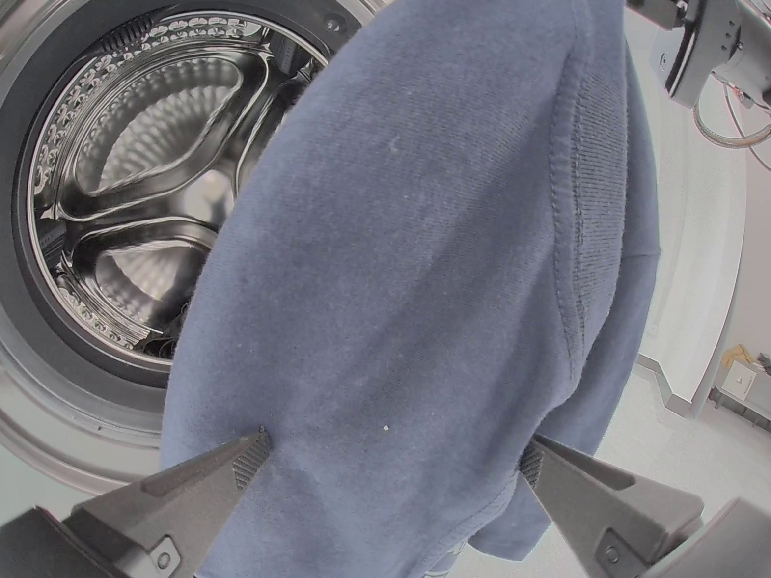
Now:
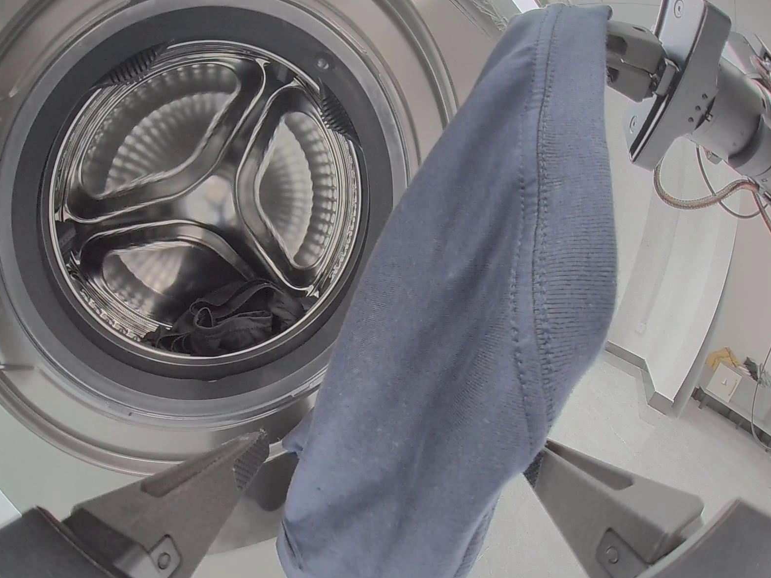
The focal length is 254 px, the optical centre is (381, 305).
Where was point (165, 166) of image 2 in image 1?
[162, 162]
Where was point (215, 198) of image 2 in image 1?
[214, 197]
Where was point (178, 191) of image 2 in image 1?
[175, 186]
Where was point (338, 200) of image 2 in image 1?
hidden
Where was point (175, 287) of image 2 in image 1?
[172, 293]
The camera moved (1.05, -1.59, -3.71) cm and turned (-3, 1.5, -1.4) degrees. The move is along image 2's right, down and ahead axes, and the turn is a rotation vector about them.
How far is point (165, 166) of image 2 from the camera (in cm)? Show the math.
In image 1: (162, 162)
Lens distortion: too large to triangulate
Depth ≈ 27.4 cm
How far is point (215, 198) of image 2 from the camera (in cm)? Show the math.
In image 1: (214, 197)
Lens distortion: too large to triangulate
Depth ≈ 33.6 cm
